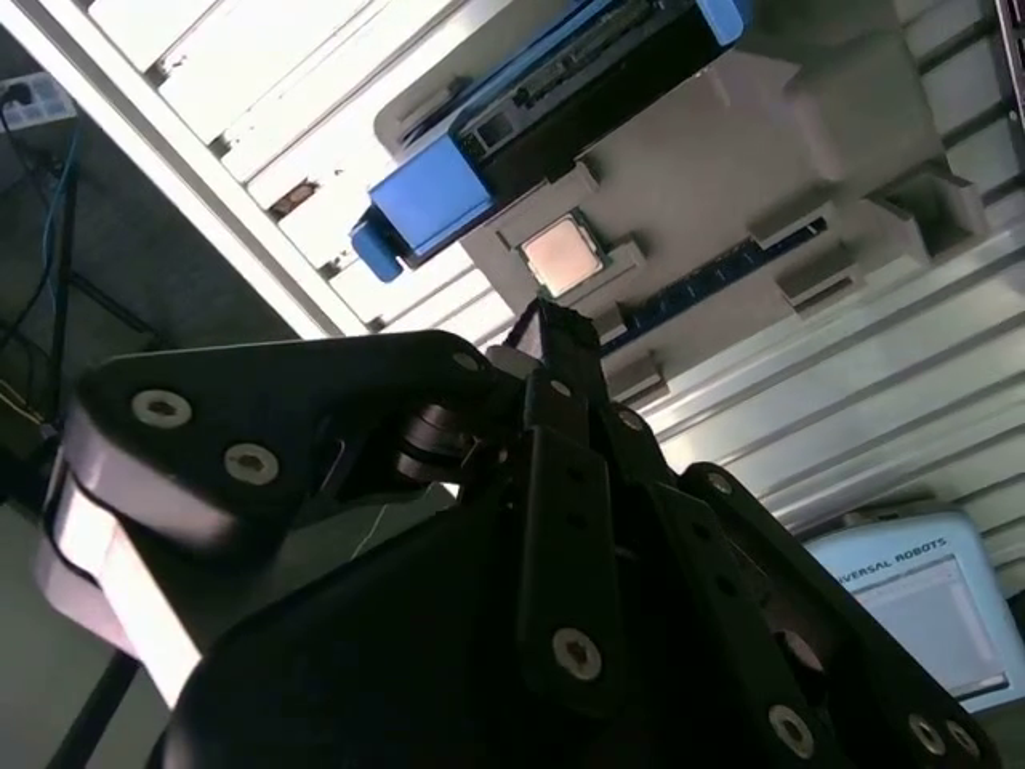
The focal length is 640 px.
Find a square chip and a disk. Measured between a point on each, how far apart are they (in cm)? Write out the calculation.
Square chip: pixel (562, 252), depth ≈ 32.0 cm
Disk: pixel (553, 98), depth ≈ 15.7 cm
Gap across the image ≈ 1.7 cm
Depth gap = 32.0 - 15.7 = 16.3 cm
Total distance = √(gap across the image² + depth gap²) = √(1.7² + 16.3²) = 16.4 cm
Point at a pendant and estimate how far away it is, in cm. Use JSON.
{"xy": [923, 596], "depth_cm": 42.3}
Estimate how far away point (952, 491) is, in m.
0.42
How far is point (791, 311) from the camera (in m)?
0.35
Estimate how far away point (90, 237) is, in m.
1.20
